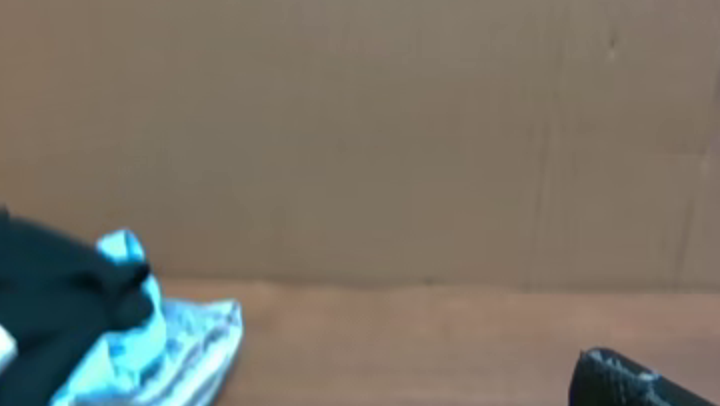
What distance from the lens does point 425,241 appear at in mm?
678

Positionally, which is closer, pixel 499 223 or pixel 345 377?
pixel 345 377

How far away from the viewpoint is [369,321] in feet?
2.100

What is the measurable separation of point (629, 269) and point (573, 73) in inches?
8.60

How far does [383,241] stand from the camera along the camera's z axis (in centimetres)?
67.7

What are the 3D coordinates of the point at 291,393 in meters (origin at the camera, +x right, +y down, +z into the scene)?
(-0.059, 0.157, 0.550)

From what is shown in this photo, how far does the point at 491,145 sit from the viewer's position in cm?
63.4

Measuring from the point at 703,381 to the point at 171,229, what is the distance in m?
0.497

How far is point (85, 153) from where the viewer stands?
629 mm

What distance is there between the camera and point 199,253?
682mm

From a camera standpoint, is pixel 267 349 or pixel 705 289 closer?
pixel 267 349

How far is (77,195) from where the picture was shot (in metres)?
0.652

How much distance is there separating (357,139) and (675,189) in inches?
11.99

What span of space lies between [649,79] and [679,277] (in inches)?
8.46

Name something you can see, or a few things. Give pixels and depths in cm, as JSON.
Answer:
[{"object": "cardboard wall", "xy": [321, 21], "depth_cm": 57.5}]

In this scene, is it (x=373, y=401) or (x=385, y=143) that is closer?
(x=373, y=401)

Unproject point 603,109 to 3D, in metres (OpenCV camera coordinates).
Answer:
(0.218, -0.087, 0.622)

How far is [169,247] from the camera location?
67.9 centimetres
